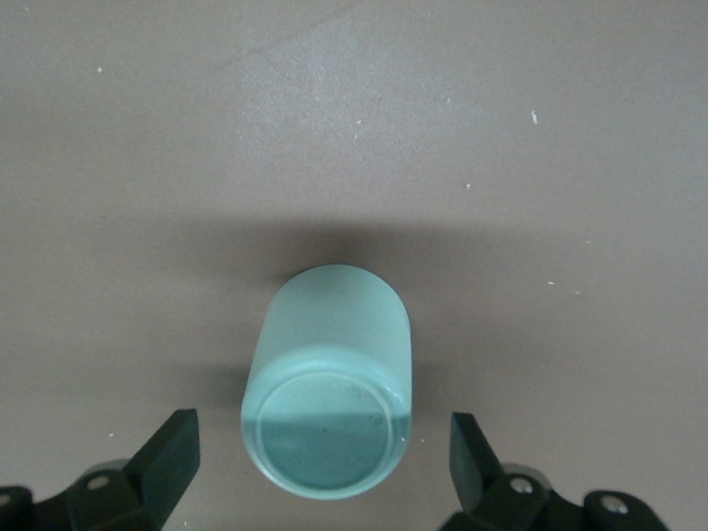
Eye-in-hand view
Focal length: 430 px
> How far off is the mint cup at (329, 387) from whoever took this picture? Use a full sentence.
As far as I can tell, the mint cup at (329, 387) is 13.4 centimeters from the camera.
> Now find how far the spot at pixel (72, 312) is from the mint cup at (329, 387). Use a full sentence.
The direct distance between the mint cup at (329, 387) and the spot at pixel (72, 312) works out to 15.6 centimeters.
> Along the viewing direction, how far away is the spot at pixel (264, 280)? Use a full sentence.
The spot at pixel (264, 280) has a depth from the camera of 21.0 centimeters.
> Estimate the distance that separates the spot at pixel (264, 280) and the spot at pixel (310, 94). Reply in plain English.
Straight-line distance, the spot at pixel (264, 280) to the spot at pixel (310, 94): 8.9 centimeters.
